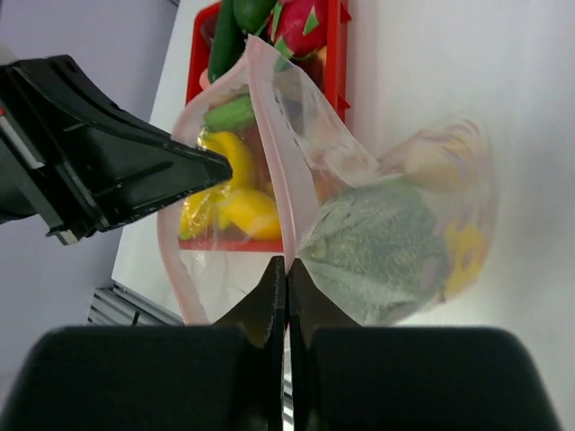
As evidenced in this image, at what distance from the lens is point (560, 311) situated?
1.178 ft

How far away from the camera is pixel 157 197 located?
0.23 meters

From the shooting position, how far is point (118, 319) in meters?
0.76

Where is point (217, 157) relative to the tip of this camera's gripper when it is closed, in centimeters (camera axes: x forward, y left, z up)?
(7.2, 4.4, 5.8)

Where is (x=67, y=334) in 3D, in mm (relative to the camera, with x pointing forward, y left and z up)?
(34, 22, -11)

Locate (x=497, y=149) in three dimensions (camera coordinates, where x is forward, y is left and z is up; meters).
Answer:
(0.411, -0.243, 0.082)

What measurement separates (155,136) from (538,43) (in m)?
0.44

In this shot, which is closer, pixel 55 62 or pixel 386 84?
pixel 55 62

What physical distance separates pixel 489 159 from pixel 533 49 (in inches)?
5.30

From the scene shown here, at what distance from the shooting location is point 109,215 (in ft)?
0.70

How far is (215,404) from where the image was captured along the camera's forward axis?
3.1cm

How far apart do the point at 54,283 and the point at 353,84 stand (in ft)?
2.40

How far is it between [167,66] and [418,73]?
579mm

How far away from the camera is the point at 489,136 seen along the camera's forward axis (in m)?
0.42

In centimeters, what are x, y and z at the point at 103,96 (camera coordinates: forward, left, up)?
(21.6, 11.6, 7.6)

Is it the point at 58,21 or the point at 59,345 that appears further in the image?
the point at 58,21

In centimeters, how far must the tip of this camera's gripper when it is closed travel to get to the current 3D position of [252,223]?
35.1

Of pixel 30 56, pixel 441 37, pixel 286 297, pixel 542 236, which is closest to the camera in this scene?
pixel 286 297

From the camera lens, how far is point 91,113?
193mm

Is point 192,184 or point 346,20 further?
point 346,20

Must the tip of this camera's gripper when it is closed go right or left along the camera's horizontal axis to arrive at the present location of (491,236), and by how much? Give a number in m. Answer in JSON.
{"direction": "right", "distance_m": 0.231}

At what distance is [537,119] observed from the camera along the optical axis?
392 mm

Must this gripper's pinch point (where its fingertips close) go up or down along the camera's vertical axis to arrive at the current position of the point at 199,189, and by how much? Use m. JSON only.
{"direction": "up", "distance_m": 0.039}

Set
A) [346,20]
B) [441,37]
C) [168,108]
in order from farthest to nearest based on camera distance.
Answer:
[168,108] → [346,20] → [441,37]

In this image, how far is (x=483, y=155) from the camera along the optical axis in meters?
0.42

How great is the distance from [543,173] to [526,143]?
1.55 inches

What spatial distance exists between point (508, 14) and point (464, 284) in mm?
331
